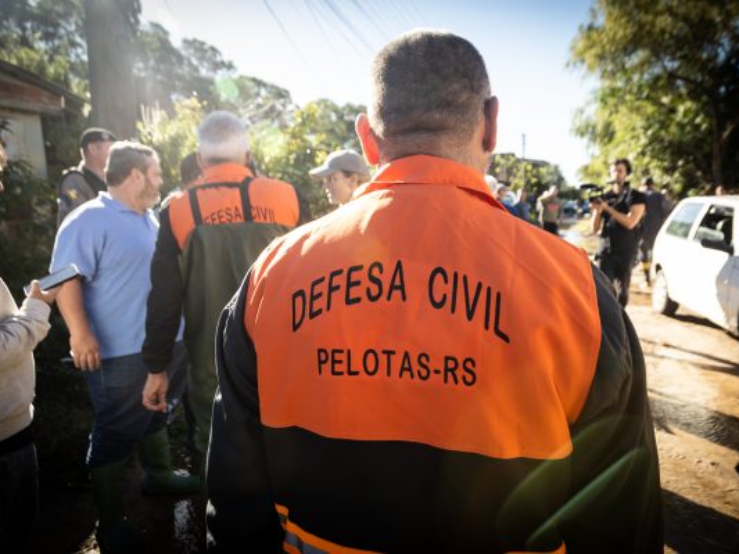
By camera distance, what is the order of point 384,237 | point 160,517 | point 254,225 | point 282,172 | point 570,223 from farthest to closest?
1. point 570,223
2. point 282,172
3. point 160,517
4. point 254,225
5. point 384,237

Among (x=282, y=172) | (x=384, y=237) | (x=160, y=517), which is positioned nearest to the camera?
(x=384, y=237)

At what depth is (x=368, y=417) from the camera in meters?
0.91

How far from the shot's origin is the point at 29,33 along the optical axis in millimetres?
30891

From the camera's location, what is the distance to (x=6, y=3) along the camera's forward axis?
2918 cm

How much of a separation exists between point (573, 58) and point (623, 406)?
21.3 meters

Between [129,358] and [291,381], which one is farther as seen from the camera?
[129,358]

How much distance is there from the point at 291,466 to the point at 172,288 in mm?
1606

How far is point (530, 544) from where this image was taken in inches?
36.4

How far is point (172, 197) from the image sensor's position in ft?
7.90

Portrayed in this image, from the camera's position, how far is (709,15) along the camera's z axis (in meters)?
15.7

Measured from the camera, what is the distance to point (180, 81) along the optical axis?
43.0 meters

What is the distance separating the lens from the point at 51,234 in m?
5.66

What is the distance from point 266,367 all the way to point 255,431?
0.19 m

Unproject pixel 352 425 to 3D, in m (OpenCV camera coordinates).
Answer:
(-0.03, 0.29, 0.92)

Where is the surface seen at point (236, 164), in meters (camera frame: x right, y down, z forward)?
(-0.70, -0.59, 2.50)

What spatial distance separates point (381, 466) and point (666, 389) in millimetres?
5048

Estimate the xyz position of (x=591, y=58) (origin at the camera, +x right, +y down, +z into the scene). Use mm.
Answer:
(8522, -8384, 17953)

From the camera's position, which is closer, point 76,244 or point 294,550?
point 294,550

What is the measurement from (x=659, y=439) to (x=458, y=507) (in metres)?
3.81

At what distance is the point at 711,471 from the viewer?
343 cm

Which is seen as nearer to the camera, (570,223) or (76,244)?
(76,244)

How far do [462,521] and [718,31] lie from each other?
21277 millimetres
